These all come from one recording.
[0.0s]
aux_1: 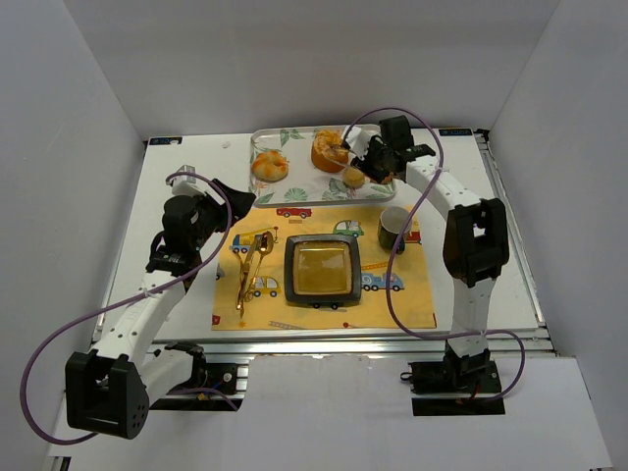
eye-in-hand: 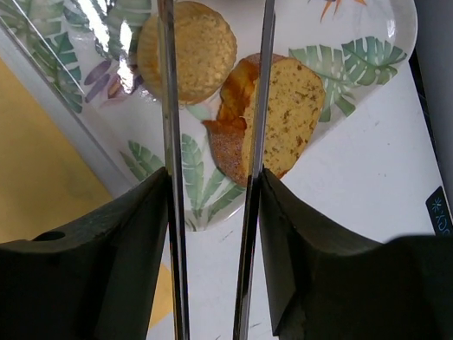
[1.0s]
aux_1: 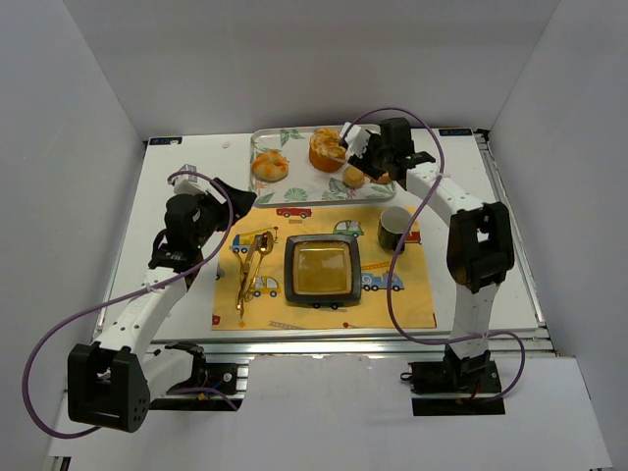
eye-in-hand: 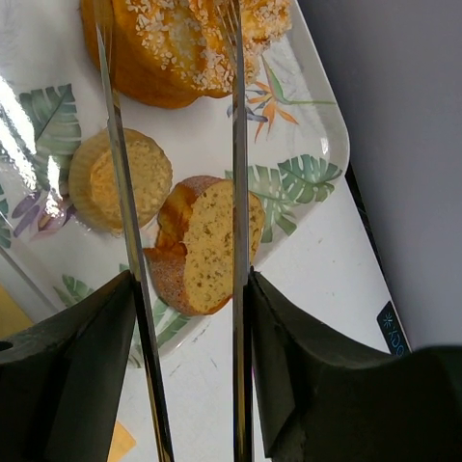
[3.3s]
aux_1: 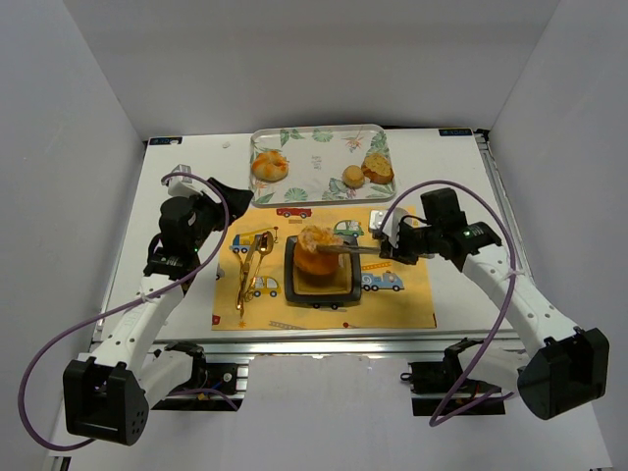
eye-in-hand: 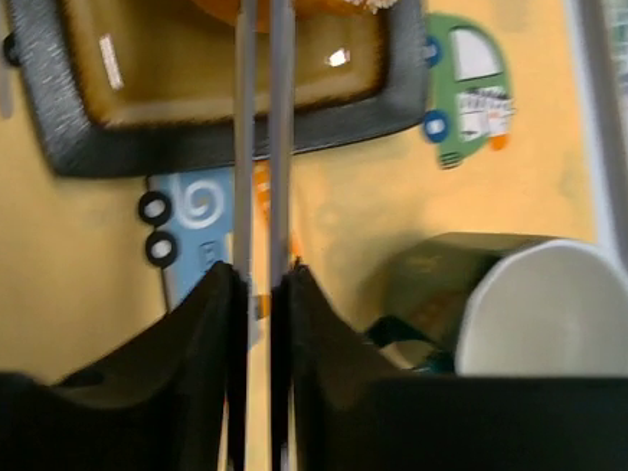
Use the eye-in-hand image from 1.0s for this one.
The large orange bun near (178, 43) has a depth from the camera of 195 mm.
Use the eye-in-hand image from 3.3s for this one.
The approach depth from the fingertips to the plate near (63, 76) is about 130 mm.
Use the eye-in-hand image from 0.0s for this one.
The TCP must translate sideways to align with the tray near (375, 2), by 144 mm right.
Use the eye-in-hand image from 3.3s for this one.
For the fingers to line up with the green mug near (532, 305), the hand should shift 126 mm right.
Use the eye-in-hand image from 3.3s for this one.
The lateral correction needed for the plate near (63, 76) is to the left.
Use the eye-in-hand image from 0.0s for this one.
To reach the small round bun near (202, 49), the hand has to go left.
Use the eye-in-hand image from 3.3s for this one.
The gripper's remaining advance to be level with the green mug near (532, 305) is 58 mm.
